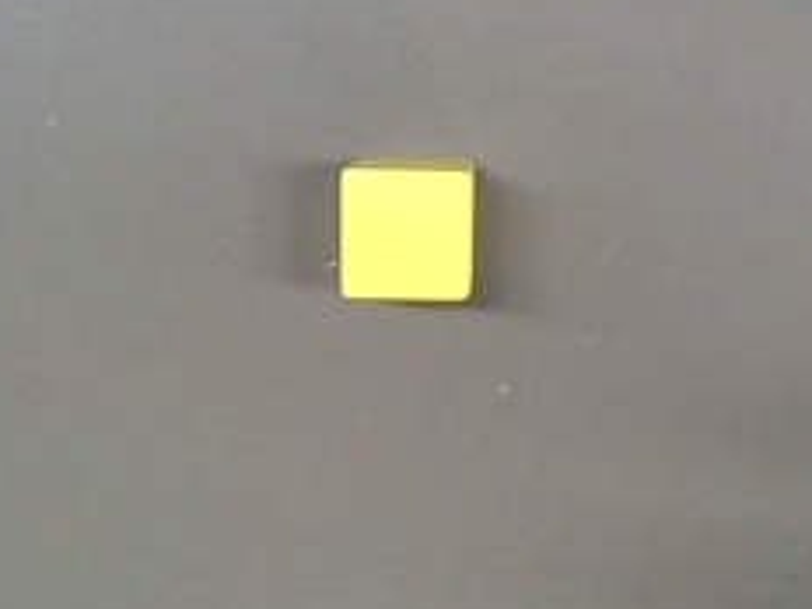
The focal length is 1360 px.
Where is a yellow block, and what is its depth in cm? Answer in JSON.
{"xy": [404, 208], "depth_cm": 53.8}
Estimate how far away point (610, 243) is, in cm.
56.5
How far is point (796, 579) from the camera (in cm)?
57.9
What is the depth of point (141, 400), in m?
0.579
